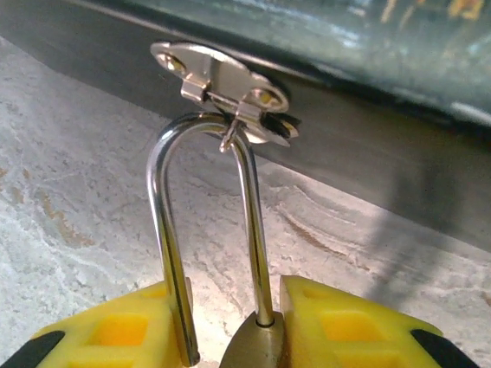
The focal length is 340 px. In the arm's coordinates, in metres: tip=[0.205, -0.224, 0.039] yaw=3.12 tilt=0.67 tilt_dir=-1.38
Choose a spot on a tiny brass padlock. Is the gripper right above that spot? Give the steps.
Tiny brass padlock: at (255, 350)
Going straight down, the gripper lands at: (246, 284)
Error right in the image ≈ 0.007 m
Error up in the image ≈ -0.010 m
Image right, in the arm's axes = (cos(yaw), sin(yaw)) = (cos(3.12), sin(3.12)) = (-1.000, 0.022)
Image up, in the arm's axes = (-sin(yaw), cos(yaw)) = (-0.022, -1.000)
Move = error right × image right + error up × image up = 0.007 × (-1.000, 0.022) + (-0.010) × (-0.022, -1.000) = (-0.007, 0.010) m
New position = tip + move = (0.205, -0.224) + (-0.007, 0.010) = (0.198, -0.214) m
Distance to move = √((-0.007)² + 0.010²) = 0.012 m
Lined up (within 0.02 m)? 0.012 < 0.02, so yes
